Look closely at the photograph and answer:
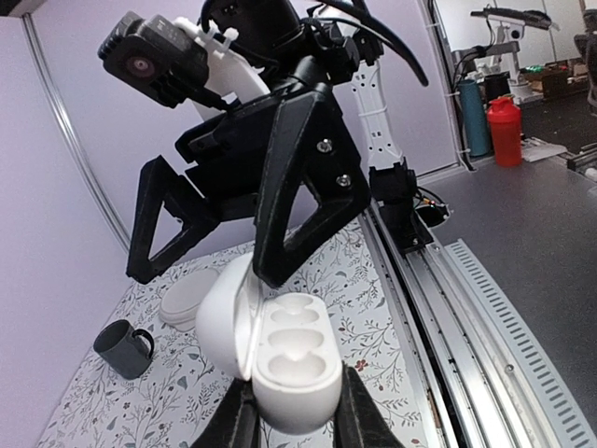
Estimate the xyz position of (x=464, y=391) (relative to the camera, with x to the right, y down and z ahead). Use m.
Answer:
(0.196, 0.200, 0.299)

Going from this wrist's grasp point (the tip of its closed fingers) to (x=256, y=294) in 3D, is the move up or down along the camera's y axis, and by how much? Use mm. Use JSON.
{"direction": "up", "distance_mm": 28}

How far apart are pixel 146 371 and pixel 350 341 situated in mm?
385

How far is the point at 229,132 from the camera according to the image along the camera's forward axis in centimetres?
16.4

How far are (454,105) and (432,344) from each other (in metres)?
0.617

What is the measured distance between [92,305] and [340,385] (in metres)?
0.861

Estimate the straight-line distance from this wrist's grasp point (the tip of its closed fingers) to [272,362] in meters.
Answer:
0.026

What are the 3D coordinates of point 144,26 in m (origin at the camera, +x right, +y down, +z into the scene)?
(-0.067, -0.085, 0.112)

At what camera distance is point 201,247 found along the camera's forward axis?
0.911 metres

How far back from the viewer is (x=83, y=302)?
679mm

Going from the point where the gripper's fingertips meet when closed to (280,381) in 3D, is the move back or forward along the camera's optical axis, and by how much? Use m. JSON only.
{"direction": "back", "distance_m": 0.025}

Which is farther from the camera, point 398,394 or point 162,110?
point 162,110

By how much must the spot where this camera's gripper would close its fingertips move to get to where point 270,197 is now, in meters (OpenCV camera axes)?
(-0.010, -0.060, 0.025)

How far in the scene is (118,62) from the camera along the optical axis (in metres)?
0.120

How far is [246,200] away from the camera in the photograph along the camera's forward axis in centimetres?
20.3

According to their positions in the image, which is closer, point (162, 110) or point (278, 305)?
point (278, 305)

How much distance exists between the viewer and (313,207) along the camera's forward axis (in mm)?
860

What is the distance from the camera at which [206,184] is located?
213 mm

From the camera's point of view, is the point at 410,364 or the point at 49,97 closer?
the point at 410,364

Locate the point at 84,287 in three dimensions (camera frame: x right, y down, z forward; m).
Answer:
(-0.557, 0.179, 0.699)

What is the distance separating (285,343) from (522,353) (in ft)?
1.223

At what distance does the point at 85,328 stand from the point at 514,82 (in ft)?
5.503

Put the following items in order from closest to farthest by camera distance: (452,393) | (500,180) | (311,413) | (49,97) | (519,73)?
(311,413)
(452,393)
(500,180)
(49,97)
(519,73)

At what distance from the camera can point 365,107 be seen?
1.696 ft

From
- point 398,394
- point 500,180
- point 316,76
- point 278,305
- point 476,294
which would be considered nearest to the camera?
point 278,305

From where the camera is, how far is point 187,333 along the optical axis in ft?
1.911

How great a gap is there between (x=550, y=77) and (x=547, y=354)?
174.57 inches
